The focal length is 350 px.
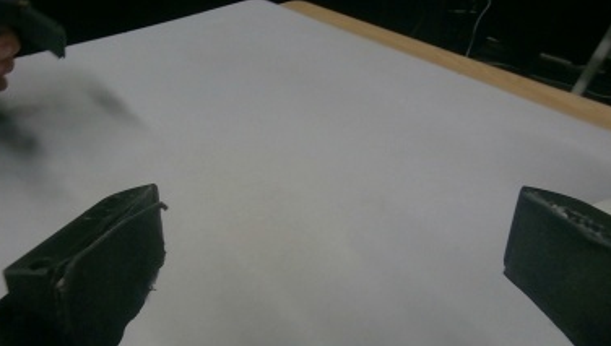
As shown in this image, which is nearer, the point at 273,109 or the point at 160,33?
the point at 273,109

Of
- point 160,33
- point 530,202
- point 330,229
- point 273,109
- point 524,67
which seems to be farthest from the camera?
point 524,67

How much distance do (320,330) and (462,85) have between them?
0.335m

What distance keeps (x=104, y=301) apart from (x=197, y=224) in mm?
195

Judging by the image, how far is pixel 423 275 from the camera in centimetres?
22.8

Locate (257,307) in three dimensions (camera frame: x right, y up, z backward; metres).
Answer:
(-0.029, -0.080, -0.208)

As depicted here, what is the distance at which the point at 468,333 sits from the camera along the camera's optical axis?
0.200 meters

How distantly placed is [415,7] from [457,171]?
1506mm

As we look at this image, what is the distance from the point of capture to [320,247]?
0.793ft

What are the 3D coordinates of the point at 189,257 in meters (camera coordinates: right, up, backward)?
(-0.078, -0.057, -0.233)

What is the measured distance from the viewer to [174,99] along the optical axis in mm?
380

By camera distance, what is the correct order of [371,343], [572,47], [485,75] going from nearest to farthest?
[371,343], [485,75], [572,47]

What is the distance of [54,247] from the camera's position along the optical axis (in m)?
0.060

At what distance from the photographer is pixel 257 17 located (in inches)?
22.46

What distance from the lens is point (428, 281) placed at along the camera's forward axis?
0.735 ft

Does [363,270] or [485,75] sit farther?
[485,75]

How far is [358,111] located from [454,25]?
64.60 inches

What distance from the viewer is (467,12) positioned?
1.717 meters

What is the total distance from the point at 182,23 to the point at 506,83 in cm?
47.1

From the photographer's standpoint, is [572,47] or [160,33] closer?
[160,33]

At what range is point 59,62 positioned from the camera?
1.447 ft

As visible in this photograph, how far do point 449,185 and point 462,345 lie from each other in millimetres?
131

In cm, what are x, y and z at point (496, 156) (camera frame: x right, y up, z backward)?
(17.1, 1.4, -31.9)
